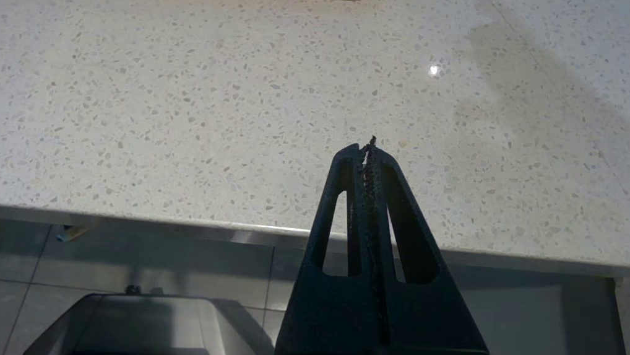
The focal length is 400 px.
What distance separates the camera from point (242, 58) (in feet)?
0.862

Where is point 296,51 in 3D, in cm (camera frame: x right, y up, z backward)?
(-1.2, 8.4, -26.5)

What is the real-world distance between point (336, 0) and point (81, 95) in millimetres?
180

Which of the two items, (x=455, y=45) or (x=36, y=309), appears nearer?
(x=455, y=45)

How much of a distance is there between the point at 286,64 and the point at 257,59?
1.9 centimetres

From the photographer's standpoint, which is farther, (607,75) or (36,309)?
(36,309)

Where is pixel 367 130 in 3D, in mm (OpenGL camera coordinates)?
(32, 29, -244)

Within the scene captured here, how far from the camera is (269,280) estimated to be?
3.362ft

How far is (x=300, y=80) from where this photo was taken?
0.257 meters

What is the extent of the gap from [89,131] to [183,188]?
71 millimetres

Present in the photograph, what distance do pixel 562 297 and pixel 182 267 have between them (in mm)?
902

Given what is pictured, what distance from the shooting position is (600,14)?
11.03 inches

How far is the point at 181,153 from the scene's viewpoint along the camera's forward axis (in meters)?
0.237

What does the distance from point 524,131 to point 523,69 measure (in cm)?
4.7

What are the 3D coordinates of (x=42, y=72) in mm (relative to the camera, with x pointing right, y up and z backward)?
(-175, 67, -258)

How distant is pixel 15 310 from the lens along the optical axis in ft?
3.241

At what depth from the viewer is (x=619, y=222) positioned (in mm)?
223

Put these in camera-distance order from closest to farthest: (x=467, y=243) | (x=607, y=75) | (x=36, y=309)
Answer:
(x=467, y=243), (x=607, y=75), (x=36, y=309)

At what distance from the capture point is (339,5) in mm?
280

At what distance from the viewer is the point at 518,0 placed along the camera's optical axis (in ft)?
0.932

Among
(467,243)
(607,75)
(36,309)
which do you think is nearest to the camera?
(467,243)

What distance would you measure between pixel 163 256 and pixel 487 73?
97.6cm

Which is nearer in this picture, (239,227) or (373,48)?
(239,227)
